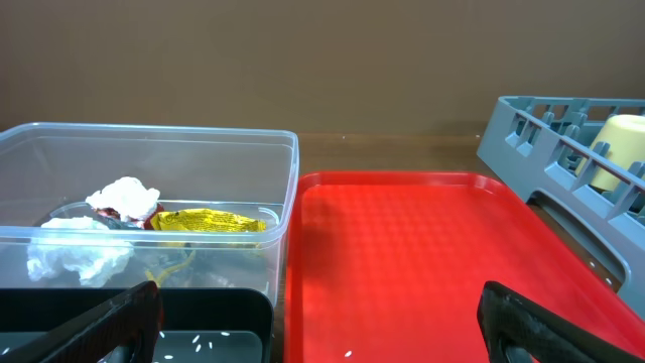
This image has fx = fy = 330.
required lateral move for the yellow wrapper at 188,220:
left
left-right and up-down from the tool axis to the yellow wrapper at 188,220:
5.1 inches left; 4.0 inches down
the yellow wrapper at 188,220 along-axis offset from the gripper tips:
7.8 inches
